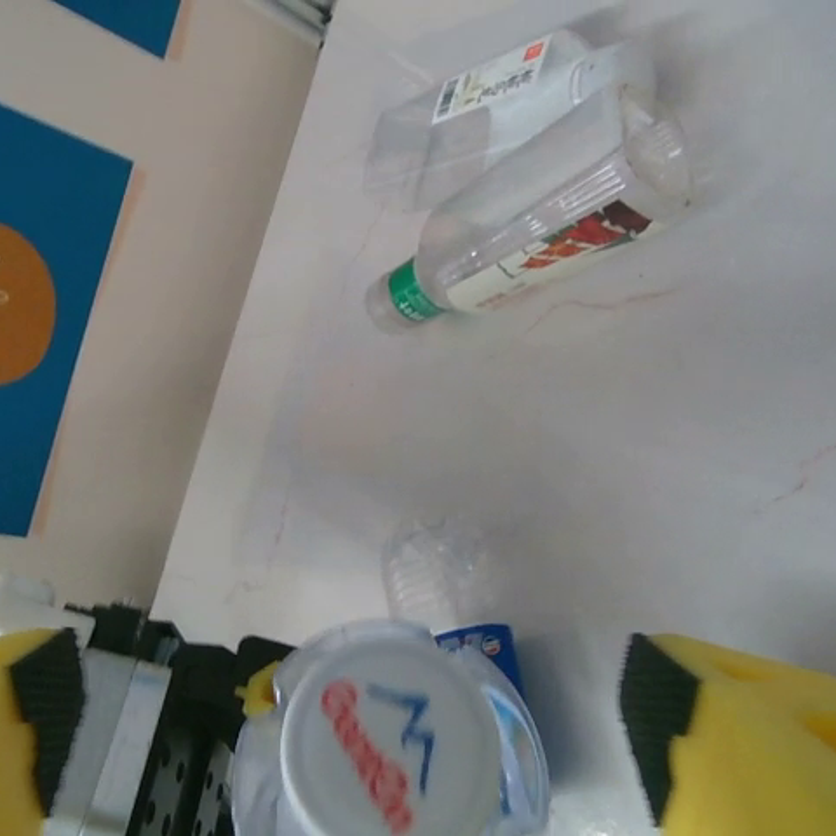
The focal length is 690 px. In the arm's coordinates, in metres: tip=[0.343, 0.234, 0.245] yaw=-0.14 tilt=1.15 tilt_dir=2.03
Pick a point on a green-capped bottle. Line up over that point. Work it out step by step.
Green-capped bottle: at (539, 242)
Going straight down, the gripper lands: right of the image
Gap right in the image ≈ -0.081 m
Gap up in the image ≈ 0.200 m
Image right, in the arm's axes = (cos(yaw), sin(yaw)) = (cos(-0.14), sin(-0.14)) = (0.990, -0.140)
Image up, in the arm's axes = (-sin(yaw), cos(yaw)) = (0.140, 0.990)
Move = gap right * image right + gap up * image up = -0.081 * (0.990, -0.140) + 0.200 * (0.140, 0.990) = (-0.052, 0.209) m
Goal = tip + move = (0.343, 0.234) + (-0.052, 0.209) = (0.291, 0.443) m
Length of the move = sqrt((-0.052)^2 + 0.209^2) = 0.215 m
Lined up before the move (within 0.02 m)? 0.215 >= 0.02, so no
